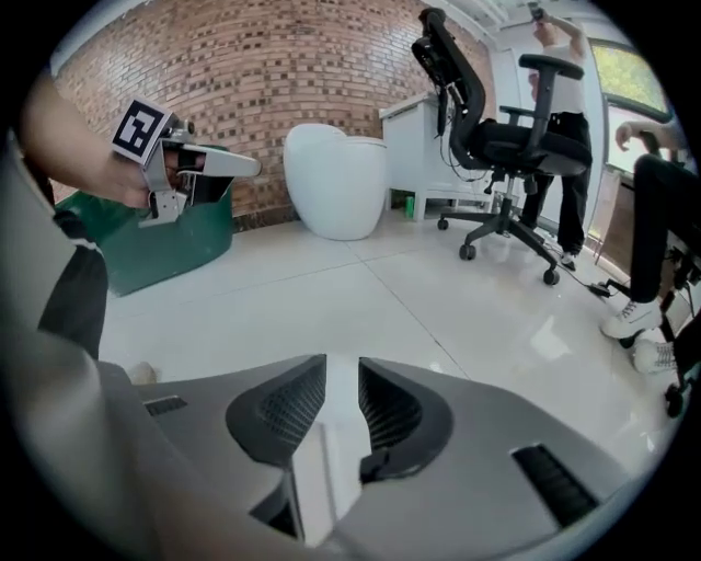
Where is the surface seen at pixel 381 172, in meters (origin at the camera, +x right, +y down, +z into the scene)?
(0.146, -0.411, 0.601)

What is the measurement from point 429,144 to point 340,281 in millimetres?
991

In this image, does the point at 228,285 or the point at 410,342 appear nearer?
the point at 410,342

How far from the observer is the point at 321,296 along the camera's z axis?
1.434 feet

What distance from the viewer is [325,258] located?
0.63 m

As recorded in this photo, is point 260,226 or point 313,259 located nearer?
point 313,259

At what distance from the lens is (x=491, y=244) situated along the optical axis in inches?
27.94

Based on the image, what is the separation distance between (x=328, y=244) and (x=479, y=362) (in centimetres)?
67.5

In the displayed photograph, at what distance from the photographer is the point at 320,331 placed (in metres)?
0.34

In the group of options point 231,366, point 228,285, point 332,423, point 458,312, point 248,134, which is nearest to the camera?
point 332,423

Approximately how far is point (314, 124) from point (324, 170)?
1.734ft

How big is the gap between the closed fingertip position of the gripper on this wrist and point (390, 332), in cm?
25.1

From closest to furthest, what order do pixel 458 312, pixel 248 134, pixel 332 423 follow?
pixel 332 423
pixel 458 312
pixel 248 134

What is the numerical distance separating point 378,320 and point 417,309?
0.347 feet

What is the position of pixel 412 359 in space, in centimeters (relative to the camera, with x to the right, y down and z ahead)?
(12.1, 15.6, 26.8)

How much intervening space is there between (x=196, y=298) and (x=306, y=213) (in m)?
0.61

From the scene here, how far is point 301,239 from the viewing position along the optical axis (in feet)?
2.73

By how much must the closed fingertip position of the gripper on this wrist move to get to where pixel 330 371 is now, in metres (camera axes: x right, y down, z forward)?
(-0.019, 0.116, 0.153)

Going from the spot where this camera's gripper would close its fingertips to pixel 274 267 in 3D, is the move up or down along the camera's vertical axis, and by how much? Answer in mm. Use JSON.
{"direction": "up", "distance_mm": 76}

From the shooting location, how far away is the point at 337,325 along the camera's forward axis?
13.71 inches

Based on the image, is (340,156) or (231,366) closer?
(231,366)

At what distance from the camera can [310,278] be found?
1.680ft

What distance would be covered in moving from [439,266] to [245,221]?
4.052 ft

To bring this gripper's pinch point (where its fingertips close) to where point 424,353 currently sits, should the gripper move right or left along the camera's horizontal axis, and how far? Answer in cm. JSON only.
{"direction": "right", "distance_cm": 15.5}

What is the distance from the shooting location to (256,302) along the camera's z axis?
16.66 inches

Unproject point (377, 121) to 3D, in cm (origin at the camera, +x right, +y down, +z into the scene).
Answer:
(24.8, -119.0, 100.2)

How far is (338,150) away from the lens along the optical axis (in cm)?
52.6
